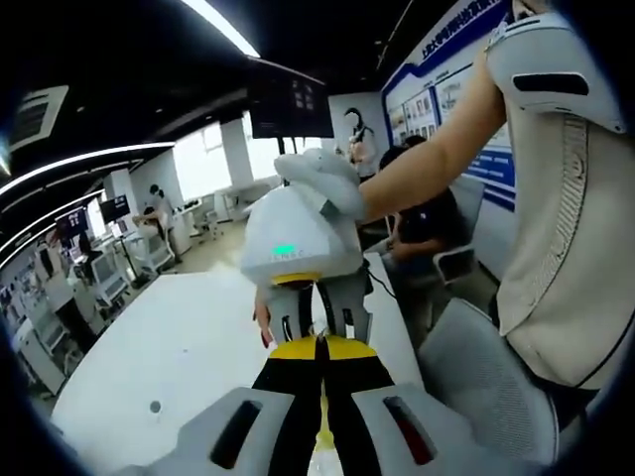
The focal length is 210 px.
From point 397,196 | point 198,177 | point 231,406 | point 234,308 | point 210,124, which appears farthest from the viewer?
point 198,177

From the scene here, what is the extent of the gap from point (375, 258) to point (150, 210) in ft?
9.140

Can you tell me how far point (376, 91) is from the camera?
147.20 inches

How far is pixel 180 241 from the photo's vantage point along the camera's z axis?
11.008 ft

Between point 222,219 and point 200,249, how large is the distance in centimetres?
138.7

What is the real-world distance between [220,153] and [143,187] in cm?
300.5

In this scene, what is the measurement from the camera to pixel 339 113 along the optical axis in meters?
3.967

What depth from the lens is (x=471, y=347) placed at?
24.0cm

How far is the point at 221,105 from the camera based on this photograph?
339.0 cm

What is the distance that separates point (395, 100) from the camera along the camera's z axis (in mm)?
3076

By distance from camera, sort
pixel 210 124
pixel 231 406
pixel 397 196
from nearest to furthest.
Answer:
pixel 231 406 → pixel 397 196 → pixel 210 124

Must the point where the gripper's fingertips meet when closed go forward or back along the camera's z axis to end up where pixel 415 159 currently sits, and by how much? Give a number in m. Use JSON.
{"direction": "forward", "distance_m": 0.136}

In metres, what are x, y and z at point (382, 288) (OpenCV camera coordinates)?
(0.187, 0.153, 0.615)

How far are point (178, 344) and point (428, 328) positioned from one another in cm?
139.8

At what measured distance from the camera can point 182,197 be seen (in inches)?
186.69

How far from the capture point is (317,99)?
91.3 centimetres

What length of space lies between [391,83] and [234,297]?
164.77 inches

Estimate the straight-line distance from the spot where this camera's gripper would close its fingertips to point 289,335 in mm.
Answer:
51

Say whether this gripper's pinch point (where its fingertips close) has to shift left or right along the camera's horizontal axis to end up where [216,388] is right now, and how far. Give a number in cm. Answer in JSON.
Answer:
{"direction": "left", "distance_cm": 23.6}

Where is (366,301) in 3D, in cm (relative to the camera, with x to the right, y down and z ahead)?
(12.9, 18.2, 57.3)

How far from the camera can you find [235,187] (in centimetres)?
470.0

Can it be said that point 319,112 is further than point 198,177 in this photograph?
No

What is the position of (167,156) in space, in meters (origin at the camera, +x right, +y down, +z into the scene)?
(-4.276, -2.275, 4.345)

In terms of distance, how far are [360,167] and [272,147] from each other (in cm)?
294.5

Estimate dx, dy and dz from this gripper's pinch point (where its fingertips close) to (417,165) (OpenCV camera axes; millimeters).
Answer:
(135, -152, 134)

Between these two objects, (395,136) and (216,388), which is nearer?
(216,388)

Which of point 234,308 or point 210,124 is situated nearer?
point 234,308
